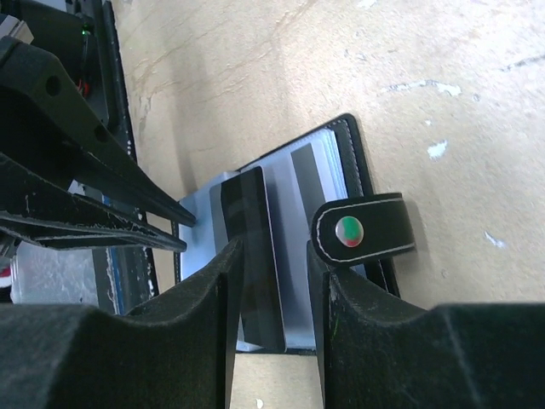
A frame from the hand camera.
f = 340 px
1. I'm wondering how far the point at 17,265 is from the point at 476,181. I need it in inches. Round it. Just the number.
29
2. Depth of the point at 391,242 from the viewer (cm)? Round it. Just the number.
11
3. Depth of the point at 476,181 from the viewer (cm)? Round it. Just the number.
11
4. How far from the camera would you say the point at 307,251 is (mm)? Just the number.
135
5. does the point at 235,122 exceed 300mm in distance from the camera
no
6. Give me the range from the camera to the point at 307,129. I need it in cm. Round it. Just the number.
16
